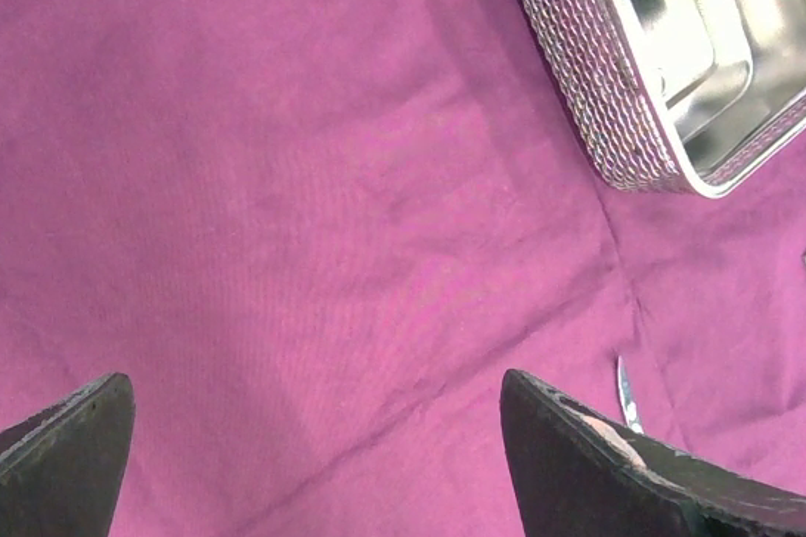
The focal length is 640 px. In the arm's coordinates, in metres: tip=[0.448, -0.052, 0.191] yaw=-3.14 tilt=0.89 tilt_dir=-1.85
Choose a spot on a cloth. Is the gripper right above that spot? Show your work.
Cloth: at (200, 170)
Spot straight below the gripper: (197, 329)
Gap right in the picture ~ 0.001 m
Gap up in the picture ~ 0.078 m
Picture right, in the arm's axes = (cos(yaw), sin(yaw)) = (cos(-3.14), sin(-3.14)) = (-1.000, -0.002)
Picture up, in the arm's axes = (-sin(yaw), cos(yaw)) = (0.002, -1.000)
Move = gap right * picture right + gap up * picture up = 0.001 * (-1.000, -0.002) + 0.078 * (0.002, -1.000) = (-0.001, -0.078) m
New position = tip + move = (0.448, -0.052) + (-0.001, -0.078) = (0.447, -0.130) m
Distance to move = sqrt((-0.001)**2 + (-0.078)**2) = 0.078 m
Lined up (within 0.02 m)? 0.078 >= 0.02, so no
